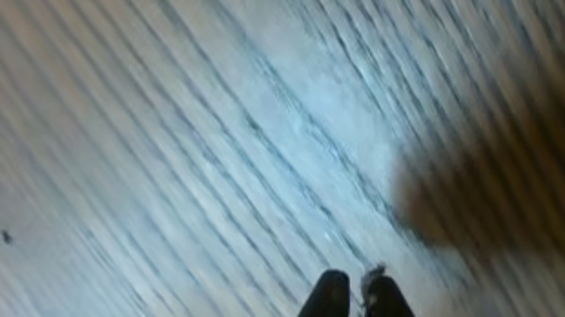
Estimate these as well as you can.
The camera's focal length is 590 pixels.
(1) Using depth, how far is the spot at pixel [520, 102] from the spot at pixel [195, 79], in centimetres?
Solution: I get 6 cm.
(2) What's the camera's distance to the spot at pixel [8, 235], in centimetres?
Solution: It's roughly 16 cm from the lens.
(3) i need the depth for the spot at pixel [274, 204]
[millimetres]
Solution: 117 mm from the camera.
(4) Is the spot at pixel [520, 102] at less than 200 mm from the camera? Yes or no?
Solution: yes
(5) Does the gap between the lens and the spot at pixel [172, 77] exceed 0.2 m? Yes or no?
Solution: no
